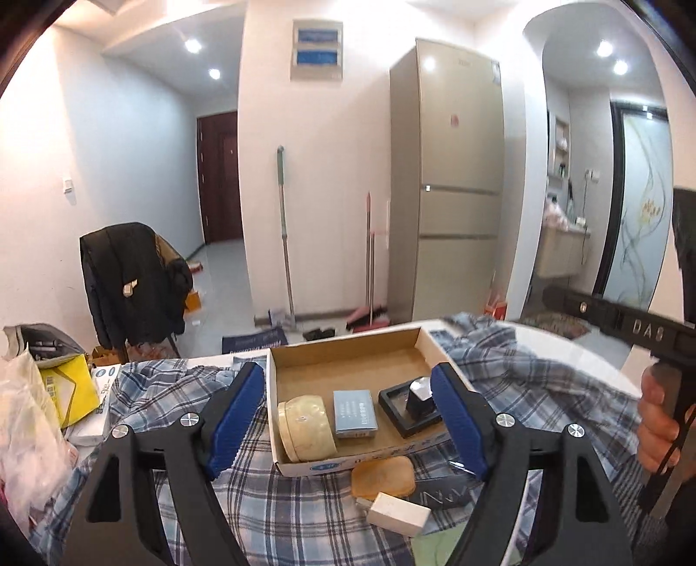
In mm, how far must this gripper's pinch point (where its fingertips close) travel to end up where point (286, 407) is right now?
141

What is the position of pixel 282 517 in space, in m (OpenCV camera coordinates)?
(-0.063, 0.214, 0.183)

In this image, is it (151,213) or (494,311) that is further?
(151,213)

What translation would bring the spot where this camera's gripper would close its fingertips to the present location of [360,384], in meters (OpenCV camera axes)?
(0.017, 0.091, 0.225)

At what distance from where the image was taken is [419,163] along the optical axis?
1.13 metres

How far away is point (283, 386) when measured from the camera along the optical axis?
13.57 inches

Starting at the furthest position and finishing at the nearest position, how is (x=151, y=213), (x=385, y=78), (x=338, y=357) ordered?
(x=151, y=213) > (x=385, y=78) > (x=338, y=357)

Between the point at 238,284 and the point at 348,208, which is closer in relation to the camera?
the point at 348,208

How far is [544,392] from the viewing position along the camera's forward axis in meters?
0.31

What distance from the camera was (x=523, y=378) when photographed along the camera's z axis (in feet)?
1.09

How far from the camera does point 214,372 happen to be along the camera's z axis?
34.3 cm

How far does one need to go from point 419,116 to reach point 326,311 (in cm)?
136.9

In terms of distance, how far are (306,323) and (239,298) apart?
77.1 cm

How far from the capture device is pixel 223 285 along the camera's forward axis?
247.2 centimetres

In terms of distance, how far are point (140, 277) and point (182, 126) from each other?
10.046 feet

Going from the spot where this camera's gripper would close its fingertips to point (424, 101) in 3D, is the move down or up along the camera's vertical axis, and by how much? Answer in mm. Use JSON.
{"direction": "up", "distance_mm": 927}

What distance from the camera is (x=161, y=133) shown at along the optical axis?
2.13m

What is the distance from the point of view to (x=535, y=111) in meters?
1.07

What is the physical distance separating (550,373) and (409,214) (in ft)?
3.83

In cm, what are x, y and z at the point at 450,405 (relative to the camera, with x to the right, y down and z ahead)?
(4.1, 4.4, 9.4)

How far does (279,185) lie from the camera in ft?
4.78

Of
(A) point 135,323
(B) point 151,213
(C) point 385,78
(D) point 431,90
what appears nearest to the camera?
(D) point 431,90

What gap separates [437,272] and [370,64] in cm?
137.7

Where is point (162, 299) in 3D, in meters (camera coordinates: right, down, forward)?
(-0.947, 0.030, 1.127)

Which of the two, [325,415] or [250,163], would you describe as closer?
[325,415]

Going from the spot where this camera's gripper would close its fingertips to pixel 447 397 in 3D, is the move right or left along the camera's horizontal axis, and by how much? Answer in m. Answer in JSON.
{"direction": "right", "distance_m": 0.040}

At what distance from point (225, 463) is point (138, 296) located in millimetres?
1390
